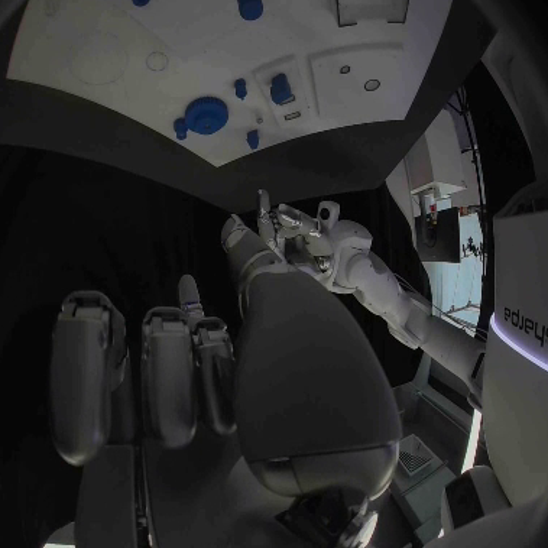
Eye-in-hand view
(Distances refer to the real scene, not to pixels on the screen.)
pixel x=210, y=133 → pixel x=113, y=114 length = 14.5 centimeters
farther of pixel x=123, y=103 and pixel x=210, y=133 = pixel x=210, y=133
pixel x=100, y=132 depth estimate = 18.8 centimeters
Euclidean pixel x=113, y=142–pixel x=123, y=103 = 9.0 centimeters
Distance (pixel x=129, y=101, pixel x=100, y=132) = 7.8 centimeters
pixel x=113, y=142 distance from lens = 22.1 centimeters
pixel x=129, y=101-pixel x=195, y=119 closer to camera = pixel x=129, y=101
